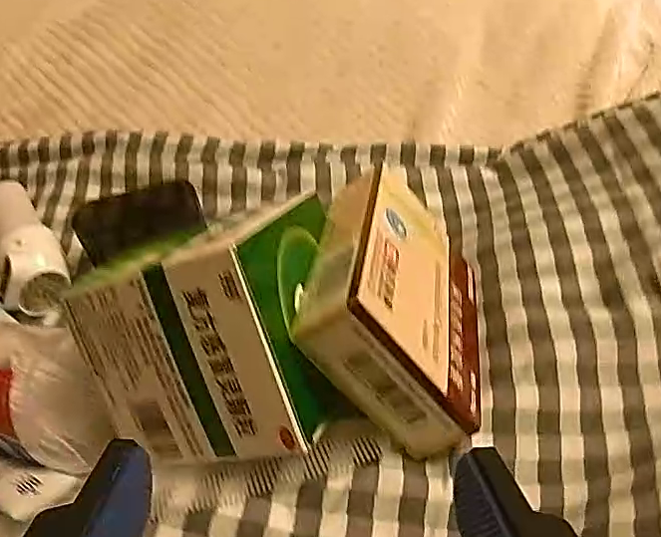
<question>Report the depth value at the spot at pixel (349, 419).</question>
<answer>22.9 centimeters</answer>
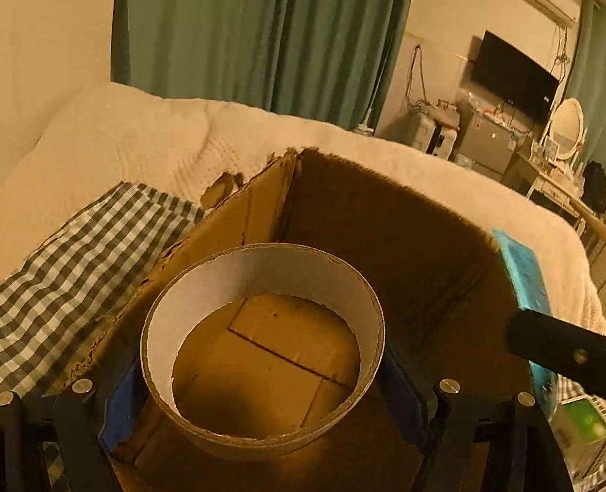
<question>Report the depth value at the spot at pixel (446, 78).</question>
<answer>170.1 centimeters</answer>
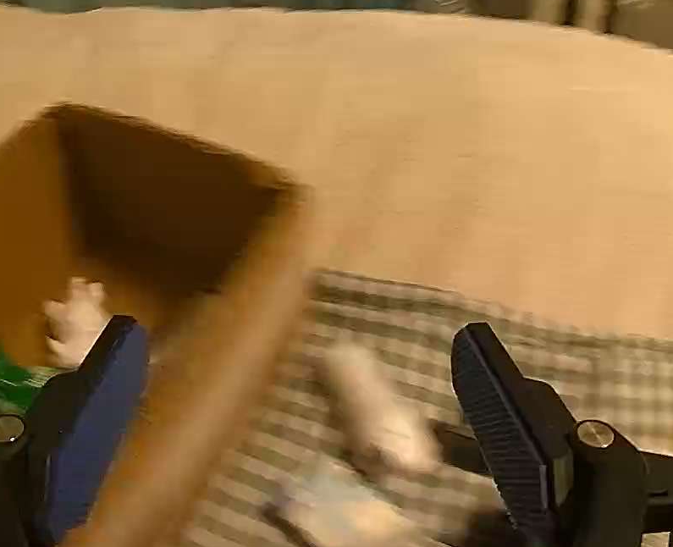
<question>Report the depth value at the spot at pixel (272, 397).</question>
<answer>35.3 centimeters</answer>
